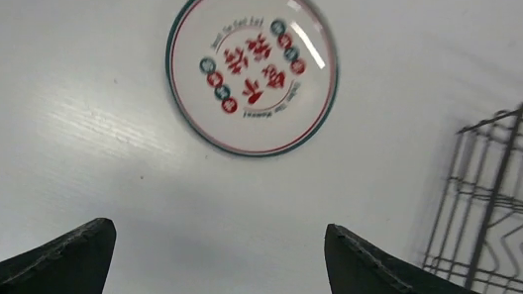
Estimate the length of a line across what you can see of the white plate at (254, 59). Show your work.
True size ≈ 18.9 cm
Edges: (166, 66), (338, 66)
Apparent size = 338 - 166 = 172 px
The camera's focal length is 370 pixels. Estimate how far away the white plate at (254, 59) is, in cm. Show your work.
Depth = focal length × true size / apparent size = 370 × 18.9 / 172 = 40.7 cm
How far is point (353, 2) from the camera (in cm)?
41.2
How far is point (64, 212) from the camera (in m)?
0.365
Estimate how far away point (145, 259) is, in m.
0.385
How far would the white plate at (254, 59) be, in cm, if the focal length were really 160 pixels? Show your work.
Depth = focal length × true size / apparent size = 160 × 18.9 / 172 = 17.6 cm
